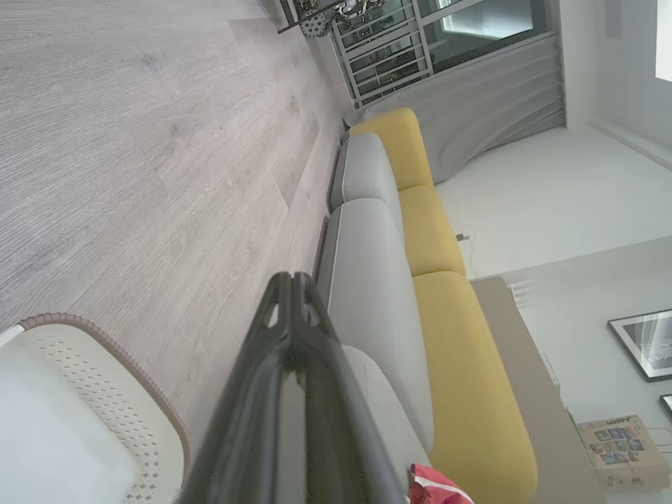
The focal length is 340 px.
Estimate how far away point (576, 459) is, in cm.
125.6
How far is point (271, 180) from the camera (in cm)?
135.4
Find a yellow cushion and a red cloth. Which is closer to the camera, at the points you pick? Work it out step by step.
Yellow cushion: at (394, 124), depth ≈ 282.4 cm
Red cloth: at (425, 481), depth ≈ 59.1 cm
Compare the depths: 59.1 < 282.4
Closer to the camera: red cloth
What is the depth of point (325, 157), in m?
2.310
